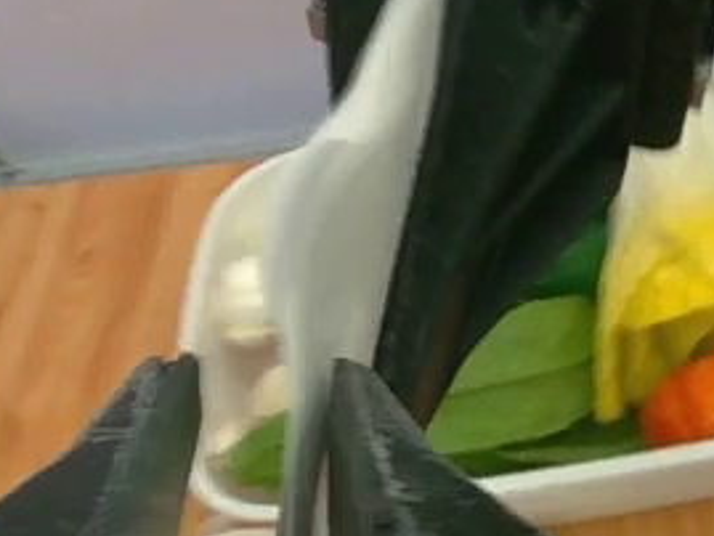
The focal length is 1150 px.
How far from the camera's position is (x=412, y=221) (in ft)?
0.581

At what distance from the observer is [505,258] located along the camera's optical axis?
0.206 metres

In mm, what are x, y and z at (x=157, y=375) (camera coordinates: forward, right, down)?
(135, -24, 13)

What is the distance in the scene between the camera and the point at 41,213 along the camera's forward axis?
93.5 centimetres

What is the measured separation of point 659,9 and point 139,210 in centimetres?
74.2

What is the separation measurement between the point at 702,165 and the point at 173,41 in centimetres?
44.4

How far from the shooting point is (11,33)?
2.993 feet

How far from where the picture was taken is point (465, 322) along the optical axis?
0.664ft

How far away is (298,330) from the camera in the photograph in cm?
15.8

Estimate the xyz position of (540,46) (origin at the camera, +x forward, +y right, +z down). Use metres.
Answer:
(0.168, 0.026, -0.032)

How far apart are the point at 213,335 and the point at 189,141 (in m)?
0.318

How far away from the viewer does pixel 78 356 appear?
2.673ft

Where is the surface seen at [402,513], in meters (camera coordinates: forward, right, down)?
(0.096, 0.003, 0.020)

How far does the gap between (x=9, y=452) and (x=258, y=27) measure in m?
0.368

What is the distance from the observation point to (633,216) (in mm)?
625

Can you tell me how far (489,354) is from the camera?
1.988 feet

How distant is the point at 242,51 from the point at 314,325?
2.515ft
